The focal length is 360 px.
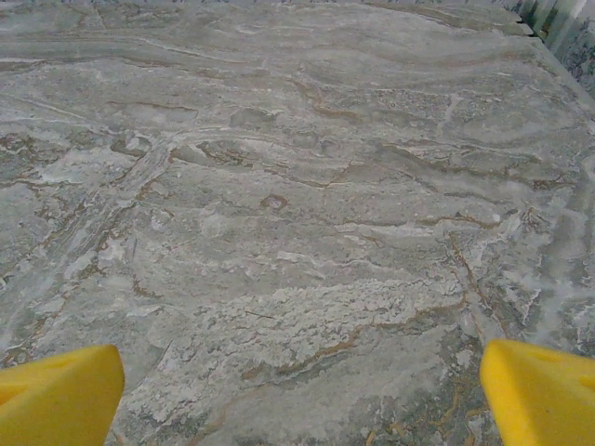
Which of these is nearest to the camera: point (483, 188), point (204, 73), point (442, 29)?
point (483, 188)

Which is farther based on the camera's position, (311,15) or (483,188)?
(311,15)

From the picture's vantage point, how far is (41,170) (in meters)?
0.218

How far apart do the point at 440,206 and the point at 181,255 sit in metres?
0.144

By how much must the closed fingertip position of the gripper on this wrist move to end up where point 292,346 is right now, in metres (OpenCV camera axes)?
(-0.004, 0.018, 0.063)

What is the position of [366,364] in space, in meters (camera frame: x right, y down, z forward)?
(0.029, 0.060, 0.153)

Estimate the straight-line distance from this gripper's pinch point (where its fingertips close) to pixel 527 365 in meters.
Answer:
0.051

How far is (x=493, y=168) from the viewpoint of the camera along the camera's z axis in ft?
0.740

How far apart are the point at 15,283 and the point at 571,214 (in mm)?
294

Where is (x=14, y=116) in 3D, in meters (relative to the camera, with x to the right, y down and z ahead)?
(-0.196, -0.074, 0.248)

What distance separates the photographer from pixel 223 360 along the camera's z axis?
15.3 cm

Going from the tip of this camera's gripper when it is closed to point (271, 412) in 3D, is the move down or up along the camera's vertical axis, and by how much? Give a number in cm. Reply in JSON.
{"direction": "down", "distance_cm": 3.8}

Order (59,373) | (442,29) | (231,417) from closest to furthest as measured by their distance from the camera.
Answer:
(59,373), (231,417), (442,29)

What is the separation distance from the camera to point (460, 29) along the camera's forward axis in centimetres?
33.8

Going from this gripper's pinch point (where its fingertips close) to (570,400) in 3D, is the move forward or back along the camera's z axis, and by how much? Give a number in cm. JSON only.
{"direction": "back", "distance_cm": 2.8}

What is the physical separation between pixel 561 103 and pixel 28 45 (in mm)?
433

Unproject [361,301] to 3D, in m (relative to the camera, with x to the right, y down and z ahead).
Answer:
(0.029, 0.037, 0.170)

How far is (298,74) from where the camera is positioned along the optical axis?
0.936 feet

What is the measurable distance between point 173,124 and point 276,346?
167 mm

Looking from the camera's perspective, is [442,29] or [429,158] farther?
[442,29]

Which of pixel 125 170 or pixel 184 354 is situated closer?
pixel 184 354

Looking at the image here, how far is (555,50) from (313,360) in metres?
0.428

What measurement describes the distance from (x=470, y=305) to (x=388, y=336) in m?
0.044

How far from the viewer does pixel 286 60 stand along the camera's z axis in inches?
11.71

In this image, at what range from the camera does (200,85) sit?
274mm

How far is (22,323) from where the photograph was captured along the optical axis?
0.160 m

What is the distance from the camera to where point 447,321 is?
0.164m
